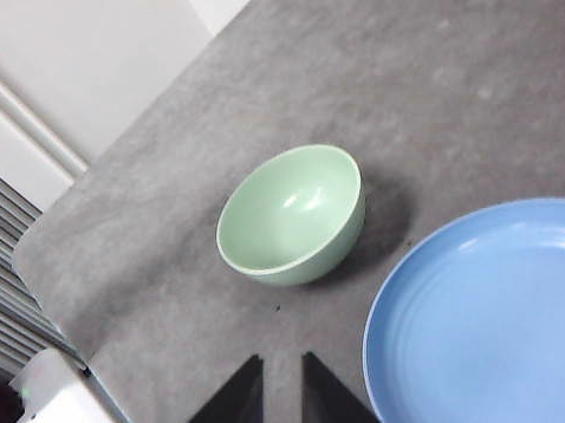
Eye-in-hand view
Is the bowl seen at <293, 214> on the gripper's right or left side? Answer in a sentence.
For alignment with the bowl seen at <293, 214>, the direction of travel is right.
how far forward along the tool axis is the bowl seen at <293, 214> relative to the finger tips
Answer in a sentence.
In the pointing direction, the distance still to close between the jaws and the bowl seen at <293, 214> is 38.0 centimetres.
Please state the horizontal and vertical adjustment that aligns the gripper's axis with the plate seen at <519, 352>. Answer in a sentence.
Aligning the claw with the plate seen at <519, 352> in the gripper's own frame takes 14.6 centimetres to the right and 10.9 centimetres down.
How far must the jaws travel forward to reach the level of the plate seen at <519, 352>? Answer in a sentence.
The remaining forward travel before the fingers are even with the plate seen at <519, 352> is 17.7 centimetres.
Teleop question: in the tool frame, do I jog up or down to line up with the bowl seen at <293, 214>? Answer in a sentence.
For pointing at the bowl seen at <293, 214>, the required vertical shift in gripper coordinates is down.
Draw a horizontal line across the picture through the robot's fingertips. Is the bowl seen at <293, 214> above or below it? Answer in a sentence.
The bowl seen at <293, 214> appears above the robot's fingertips in the picture.
